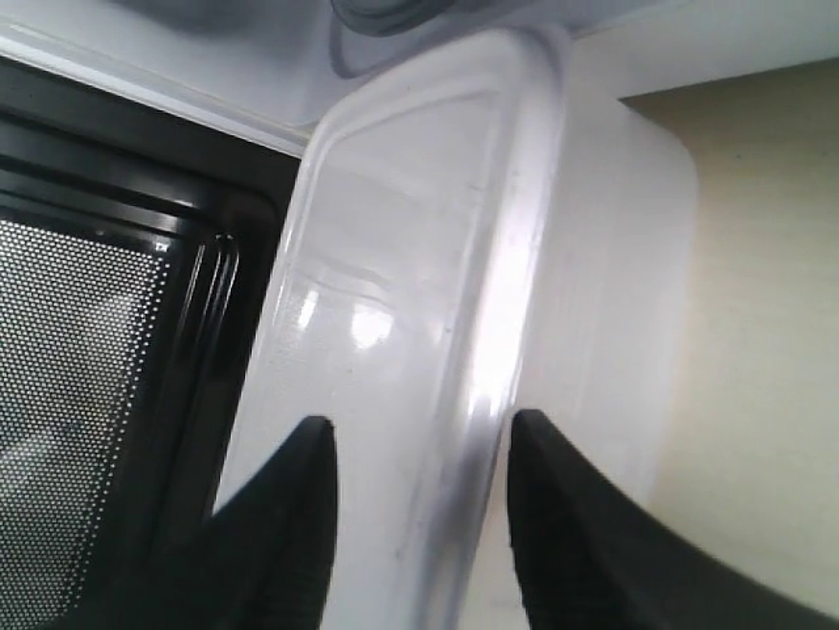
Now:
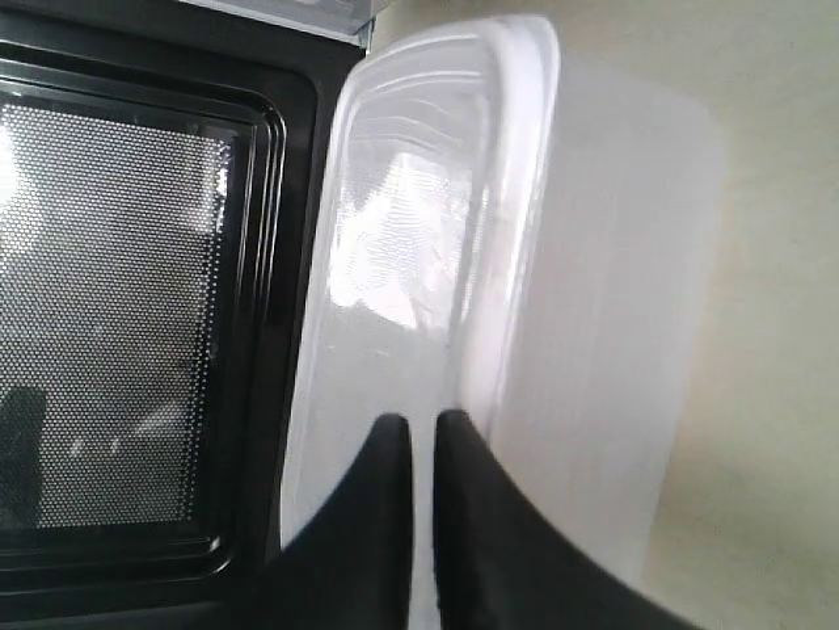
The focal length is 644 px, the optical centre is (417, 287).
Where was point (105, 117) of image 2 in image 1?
[21, 220]
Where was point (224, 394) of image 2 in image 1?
[115, 555]
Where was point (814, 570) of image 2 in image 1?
out of view
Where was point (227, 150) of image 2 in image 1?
[166, 267]
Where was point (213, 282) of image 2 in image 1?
[122, 420]
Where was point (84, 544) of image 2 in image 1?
out of view
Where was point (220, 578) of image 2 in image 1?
out of view
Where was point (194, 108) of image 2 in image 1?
[134, 219]
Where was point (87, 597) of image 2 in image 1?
out of view
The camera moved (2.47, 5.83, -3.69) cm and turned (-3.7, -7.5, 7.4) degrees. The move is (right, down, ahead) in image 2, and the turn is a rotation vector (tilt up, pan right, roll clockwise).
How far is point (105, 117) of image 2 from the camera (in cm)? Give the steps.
In image 1: (21, 220)
Lens distortion: small
Corrected for the turn = (21, 220) rotated by (3.7, 7.5, -7.4) degrees = (120, 227)
Parallax in y = 227 − 117 = 110 px
Pixels from centre = 227 − 287 = -60 px
Depth = (focal length × move down − pixels from centre × move ahead) ÷ parallax = (644 × 5.83 − (-60) × (-3.69)) ÷ 110 = (3754.52 − 221.4) ÷ 110 = 3533.12 ÷ 110 = 32.1 cm
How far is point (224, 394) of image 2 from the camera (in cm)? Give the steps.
In image 1: (115, 555)
Lens distortion: small
Corrected for the turn = (115, 555) rotated by (3.7, 7.5, -7.4) degrees = (249, 525)
Parallax in y = 525 − 394 = 131 px
Pixels from centre = 525 − 287 = 238 px
Depth = (focal length × move down − pixels from centre × move ahead) ÷ parallax = (644 × 5.83 − 238 × (-3.69)) ÷ 131 = (3754.52 − (-878.22)) ÷ 131 = 4632.74 ÷ 131 = 35.4 cm
